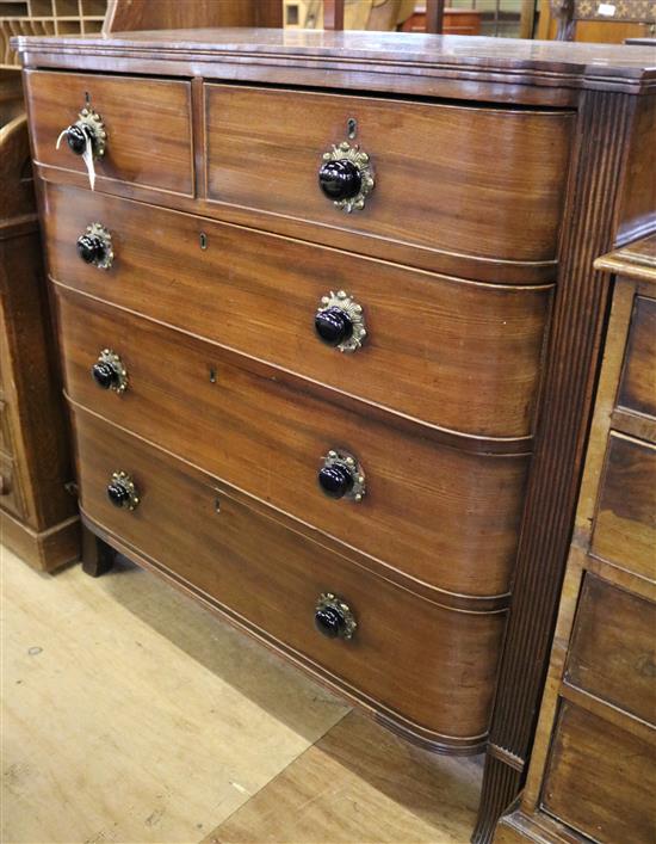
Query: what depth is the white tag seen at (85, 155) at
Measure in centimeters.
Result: 184 cm
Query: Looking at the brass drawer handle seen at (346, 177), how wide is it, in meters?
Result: 0.08 m
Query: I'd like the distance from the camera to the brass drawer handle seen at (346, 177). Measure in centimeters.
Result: 149 cm
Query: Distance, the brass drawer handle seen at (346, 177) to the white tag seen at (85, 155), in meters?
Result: 0.52 m
